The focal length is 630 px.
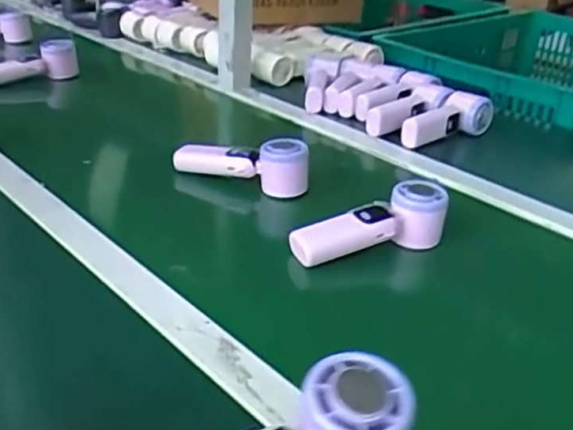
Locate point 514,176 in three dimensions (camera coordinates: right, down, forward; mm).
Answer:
(409, -69, 1134)

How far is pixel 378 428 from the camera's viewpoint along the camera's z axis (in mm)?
312

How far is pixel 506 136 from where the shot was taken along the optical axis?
1099 millimetres

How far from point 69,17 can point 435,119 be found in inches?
34.99

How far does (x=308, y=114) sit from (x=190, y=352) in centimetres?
57.5

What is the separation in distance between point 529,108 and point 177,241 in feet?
2.799

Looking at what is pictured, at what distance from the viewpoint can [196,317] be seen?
52.6 cm

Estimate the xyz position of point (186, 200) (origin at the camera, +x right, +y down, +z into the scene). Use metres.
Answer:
(-0.231, -0.034, 1.448)

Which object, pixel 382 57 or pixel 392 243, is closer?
pixel 392 243

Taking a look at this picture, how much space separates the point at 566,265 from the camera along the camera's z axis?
2.228ft

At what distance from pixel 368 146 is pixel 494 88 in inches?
12.33

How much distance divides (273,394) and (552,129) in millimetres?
808

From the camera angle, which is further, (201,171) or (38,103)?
(38,103)

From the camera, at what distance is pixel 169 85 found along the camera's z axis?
1249 mm

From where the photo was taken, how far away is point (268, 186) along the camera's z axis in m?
0.767

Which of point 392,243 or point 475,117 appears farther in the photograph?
point 475,117

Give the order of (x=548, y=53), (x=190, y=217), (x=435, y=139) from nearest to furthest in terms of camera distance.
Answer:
(x=435, y=139) → (x=190, y=217) → (x=548, y=53)

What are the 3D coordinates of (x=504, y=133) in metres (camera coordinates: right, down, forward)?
(0.380, -0.141, 1.099)

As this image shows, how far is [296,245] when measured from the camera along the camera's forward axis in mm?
610

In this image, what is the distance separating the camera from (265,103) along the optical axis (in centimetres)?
105.6

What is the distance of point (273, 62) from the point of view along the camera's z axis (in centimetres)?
110.2

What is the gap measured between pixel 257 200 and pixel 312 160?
0.259 meters

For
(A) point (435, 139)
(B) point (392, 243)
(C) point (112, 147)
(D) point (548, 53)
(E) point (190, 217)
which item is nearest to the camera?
(B) point (392, 243)
